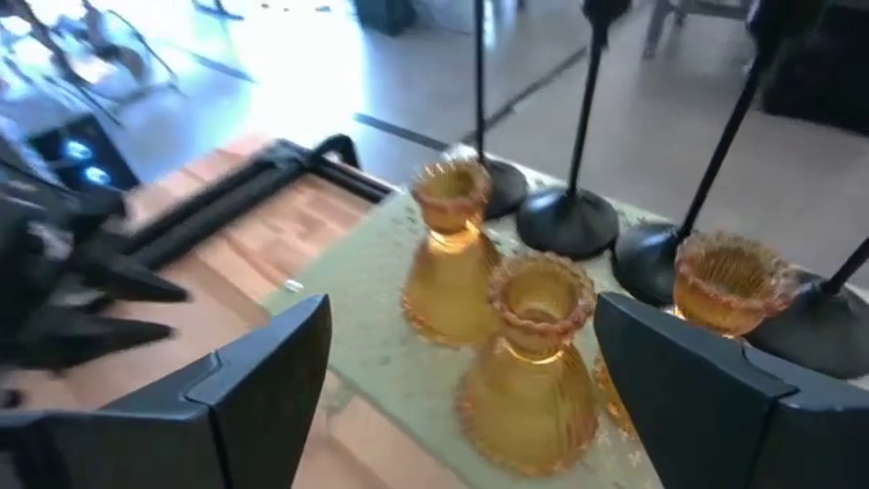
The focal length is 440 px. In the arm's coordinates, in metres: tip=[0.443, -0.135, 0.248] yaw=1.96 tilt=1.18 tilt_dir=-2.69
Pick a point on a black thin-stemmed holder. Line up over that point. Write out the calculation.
Black thin-stemmed holder: pixel (816, 334)
Spot straight below the gripper: below the image
Error right in the image ≈ 0.167 m
Error up in the image ≈ 0.061 m
Image right, in the arm's axes = (cos(yaw), sin(yaw)) = (cos(1.96), sin(1.96)) = (-0.379, 0.925)
Image up, in the arm's axes = (-sin(yaw), cos(yaw)) = (-0.925, -0.379)
Move = error right × image right + error up × image up = 0.167 × (-0.379, 0.925) + 0.061 × (-0.925, -0.379) = (-0.120, 0.131) m
Target = tip + move = (0.443, -0.135) + (-0.120, 0.131) = (0.323, -0.004) m
Distance to move = √((-0.120)² + 0.131²) = 0.178 m
Already lined up (within 0.02 m)? 0.178 ≥ 0.02, so no
